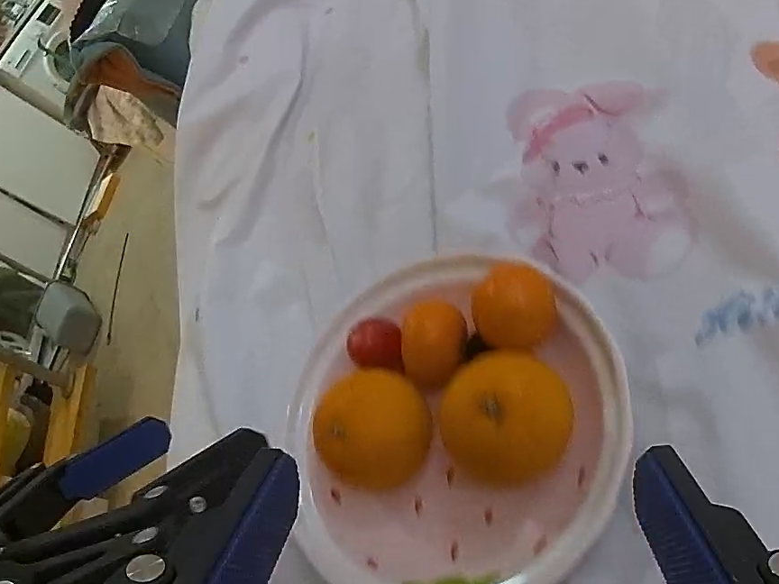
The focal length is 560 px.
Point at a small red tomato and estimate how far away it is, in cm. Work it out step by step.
Position in the image: (375, 343)
Opposite edges: (346, 344), (401, 344)
Apparent size = 401 - 346 = 55 px
Physical size: about 3.1 cm
Depth = focal length * physical size / apparent size = 560 * 3.1 / 55 = 31.6 cm
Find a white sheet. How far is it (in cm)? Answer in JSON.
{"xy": [370, 108], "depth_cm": 41.0}
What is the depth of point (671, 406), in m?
0.239
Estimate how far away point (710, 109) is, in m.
0.278
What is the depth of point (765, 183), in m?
0.246
